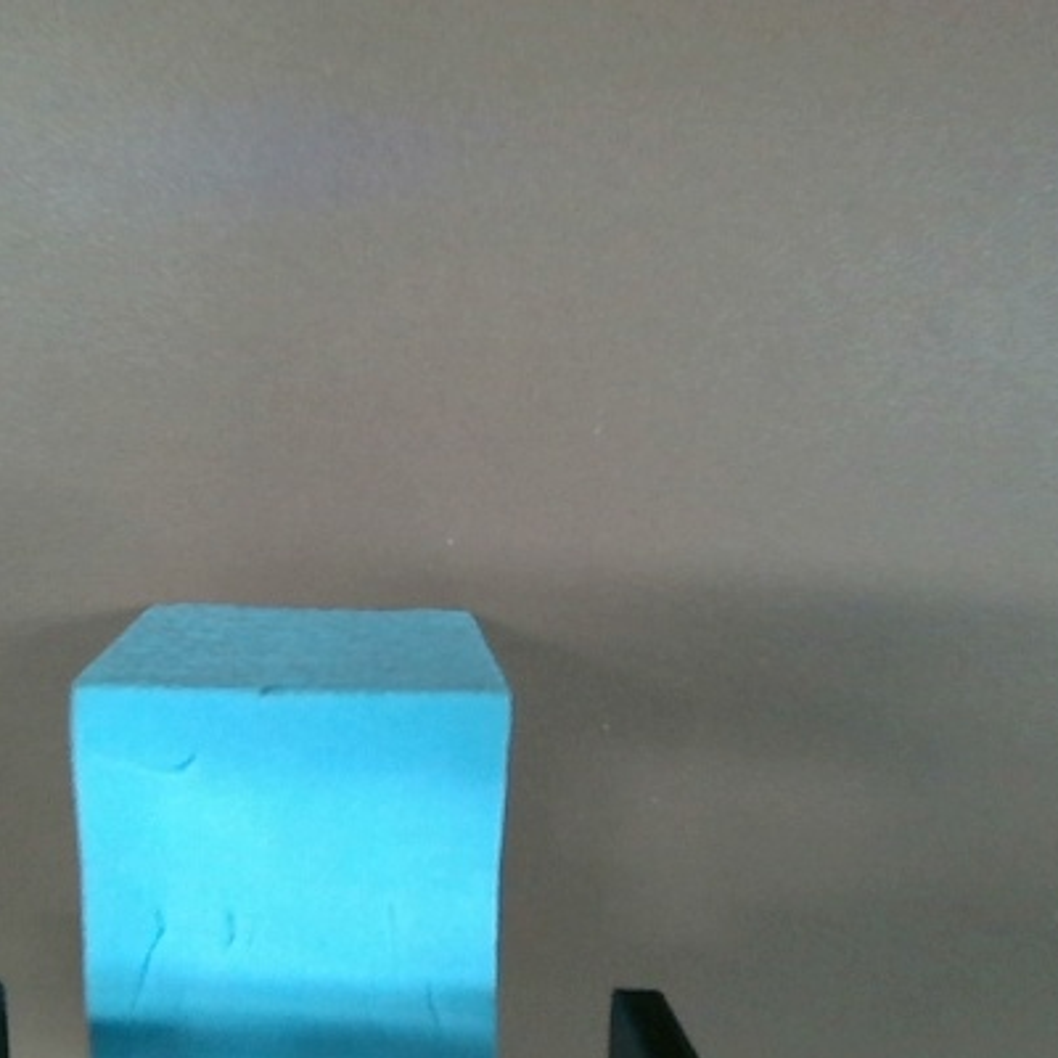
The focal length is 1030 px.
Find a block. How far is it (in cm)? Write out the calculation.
Location: (292, 768)
Edge pixels: (83, 856), (498, 856)
Size in the image = 498 - 83 = 415 px
Actual size ~ 5.5 cm
Distance = focal length * actual size / size in the image = 1030 * 5.5 / 415 = 13.7 cm
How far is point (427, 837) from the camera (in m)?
0.137
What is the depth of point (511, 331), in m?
0.178
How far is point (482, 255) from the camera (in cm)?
17.5
